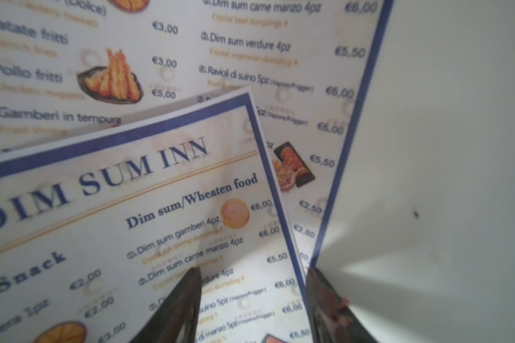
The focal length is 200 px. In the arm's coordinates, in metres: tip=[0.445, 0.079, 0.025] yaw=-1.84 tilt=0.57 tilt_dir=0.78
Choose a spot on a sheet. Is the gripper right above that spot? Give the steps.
Sheet: pixel (105, 210)
Spot straight below the gripper: (259, 274)
Error right in the image ~ -0.050 m
Error up in the image ~ 0.034 m
Image right, in the arm's axes = (cos(yaw), sin(yaw)) = (cos(-1.84), sin(-1.84)) = (-0.266, -0.964)
Image up, in the arm's axes = (-sin(yaw), cos(yaw)) = (0.964, -0.266)
Move = error right * image right + error up * image up = -0.050 * (-0.266, -0.964) + 0.034 * (0.964, -0.266) = (0.046, 0.039) m
Target = tip + move = (0.445, 0.079) + (0.046, 0.039) = (0.491, 0.118) m
Distance to move = sqrt(0.046**2 + 0.039**2) = 0.060 m
Lined up (within 0.02 m)? 0.060 >= 0.02, so no
